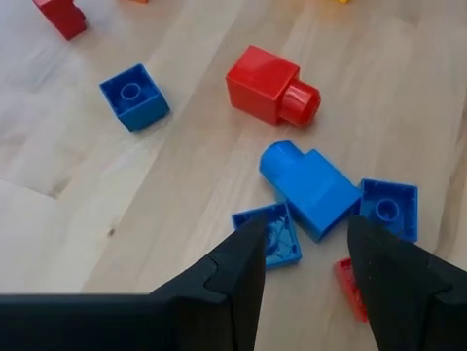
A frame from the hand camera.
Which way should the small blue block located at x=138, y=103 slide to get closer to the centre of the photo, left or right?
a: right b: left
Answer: a
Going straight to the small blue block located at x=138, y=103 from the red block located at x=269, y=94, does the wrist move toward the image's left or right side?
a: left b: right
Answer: a
